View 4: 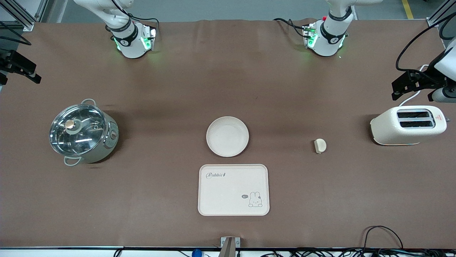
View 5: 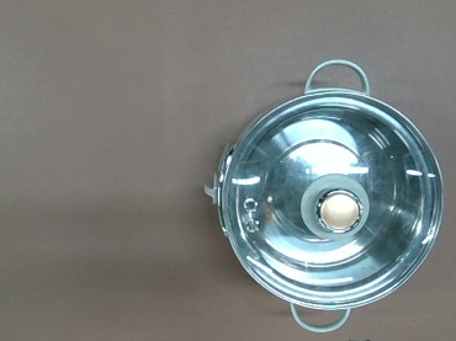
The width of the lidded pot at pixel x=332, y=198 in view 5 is 244 mm.
